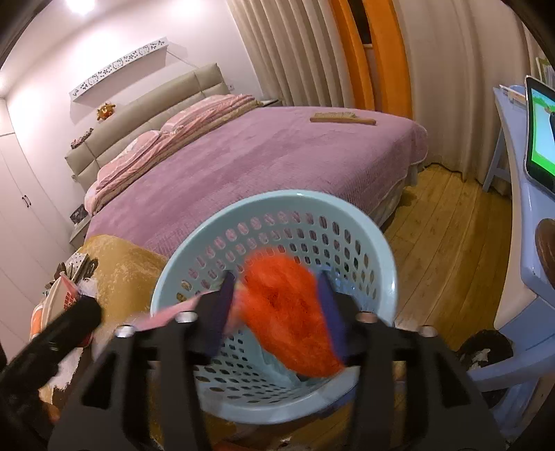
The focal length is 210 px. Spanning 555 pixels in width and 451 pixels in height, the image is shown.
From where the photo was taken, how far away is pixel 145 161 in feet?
4.263

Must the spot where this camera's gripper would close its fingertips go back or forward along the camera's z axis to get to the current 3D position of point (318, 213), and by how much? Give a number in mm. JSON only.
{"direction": "forward", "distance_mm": 140}

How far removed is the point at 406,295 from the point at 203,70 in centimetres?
255.3

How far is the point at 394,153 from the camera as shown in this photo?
2.312 ft

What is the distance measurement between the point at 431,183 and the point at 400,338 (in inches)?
56.98

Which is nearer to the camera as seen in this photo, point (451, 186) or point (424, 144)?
point (424, 144)

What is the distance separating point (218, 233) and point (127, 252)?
0.518 ft

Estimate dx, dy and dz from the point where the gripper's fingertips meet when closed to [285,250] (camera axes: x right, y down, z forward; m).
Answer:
(0.011, 0.002, 0.205)

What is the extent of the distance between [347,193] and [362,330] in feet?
1.850

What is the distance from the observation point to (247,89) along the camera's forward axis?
2.210 meters

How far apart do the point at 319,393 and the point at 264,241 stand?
236 mm

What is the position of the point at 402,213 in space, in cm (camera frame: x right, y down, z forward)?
(67.0, -7.1, 101.3)

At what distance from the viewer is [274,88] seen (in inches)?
81.27

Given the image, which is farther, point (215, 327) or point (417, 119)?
point (417, 119)

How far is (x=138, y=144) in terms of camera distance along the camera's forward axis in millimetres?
1337

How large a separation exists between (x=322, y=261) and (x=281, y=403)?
22.4 cm

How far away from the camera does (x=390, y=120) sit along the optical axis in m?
0.774

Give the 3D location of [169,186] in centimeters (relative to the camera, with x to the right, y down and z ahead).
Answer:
(-51.5, -18.8, 91.5)

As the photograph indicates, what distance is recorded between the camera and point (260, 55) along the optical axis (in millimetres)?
1811

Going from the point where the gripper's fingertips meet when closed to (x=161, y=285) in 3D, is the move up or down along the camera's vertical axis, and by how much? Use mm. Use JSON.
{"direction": "down", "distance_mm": 33}

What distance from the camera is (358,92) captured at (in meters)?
1.366

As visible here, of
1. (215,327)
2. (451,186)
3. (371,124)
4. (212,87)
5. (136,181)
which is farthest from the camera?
(212,87)

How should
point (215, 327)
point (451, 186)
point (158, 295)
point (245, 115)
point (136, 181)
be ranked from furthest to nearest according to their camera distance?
point (245, 115)
point (136, 181)
point (451, 186)
point (158, 295)
point (215, 327)

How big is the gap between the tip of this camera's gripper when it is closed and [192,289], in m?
0.173

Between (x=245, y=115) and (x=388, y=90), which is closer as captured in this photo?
(x=388, y=90)

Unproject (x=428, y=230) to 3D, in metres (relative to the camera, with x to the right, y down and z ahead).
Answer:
(0.759, 0.023, 0.883)

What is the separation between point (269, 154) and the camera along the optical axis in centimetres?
79.9
